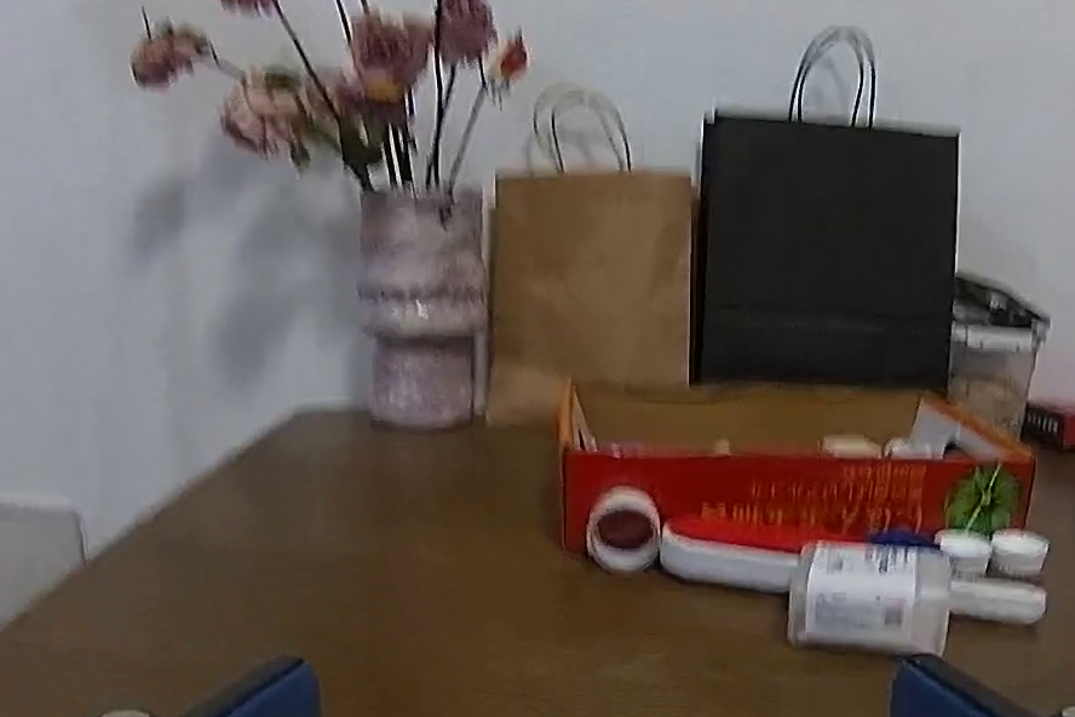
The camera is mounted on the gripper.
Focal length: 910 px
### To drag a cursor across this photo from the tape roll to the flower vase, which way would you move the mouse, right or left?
Left.

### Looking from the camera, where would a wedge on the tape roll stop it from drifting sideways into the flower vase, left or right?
Left.

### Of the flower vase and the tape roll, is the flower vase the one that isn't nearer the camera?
Yes.

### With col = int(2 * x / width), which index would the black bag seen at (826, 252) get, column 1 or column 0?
Column 1.

